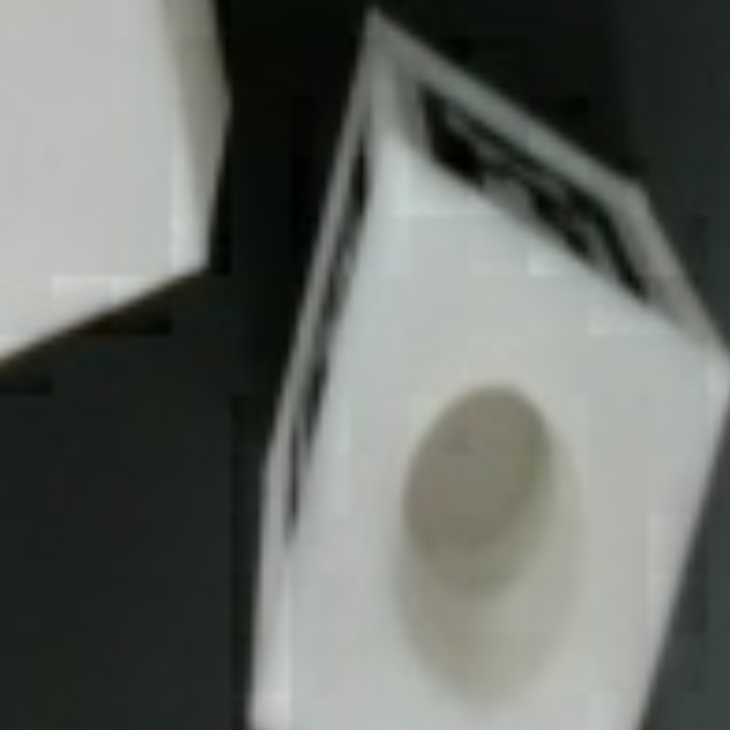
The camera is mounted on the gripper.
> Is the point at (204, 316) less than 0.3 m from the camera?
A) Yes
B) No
A
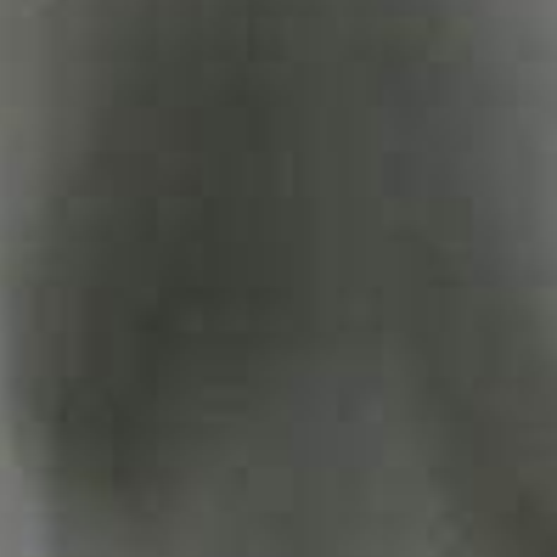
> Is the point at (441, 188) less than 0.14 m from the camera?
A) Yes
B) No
A
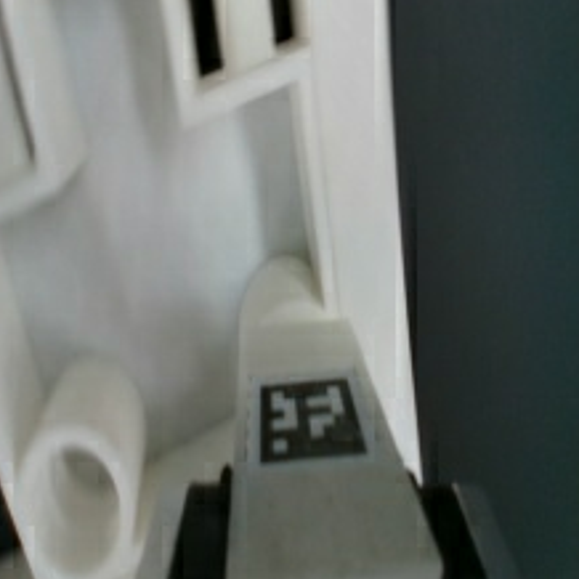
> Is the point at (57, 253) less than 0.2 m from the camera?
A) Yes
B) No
A
